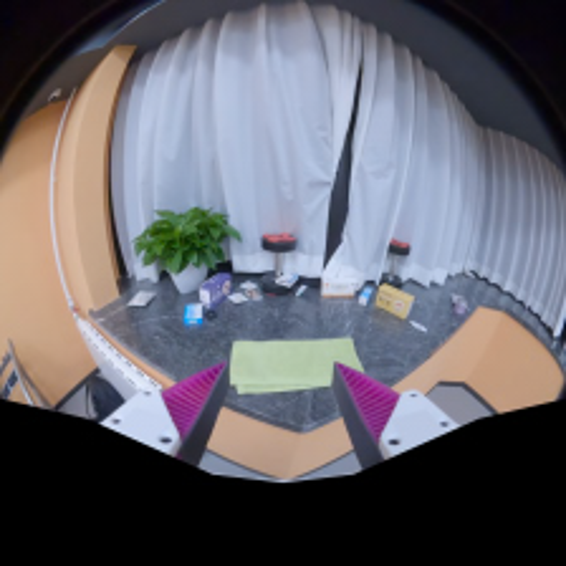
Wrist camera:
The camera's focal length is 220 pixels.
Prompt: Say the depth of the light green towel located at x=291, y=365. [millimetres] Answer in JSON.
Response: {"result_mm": 625}

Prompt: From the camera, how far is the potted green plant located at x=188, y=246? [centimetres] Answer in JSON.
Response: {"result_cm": 82.3}

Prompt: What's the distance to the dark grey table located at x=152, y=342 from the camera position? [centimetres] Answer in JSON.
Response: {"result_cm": 67.6}

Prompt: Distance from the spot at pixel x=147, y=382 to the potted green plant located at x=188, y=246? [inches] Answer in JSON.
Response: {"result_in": 21.9}

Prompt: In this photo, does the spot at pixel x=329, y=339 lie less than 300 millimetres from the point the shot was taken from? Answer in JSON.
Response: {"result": false}

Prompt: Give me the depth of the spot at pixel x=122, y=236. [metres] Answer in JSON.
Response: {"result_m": 0.961}

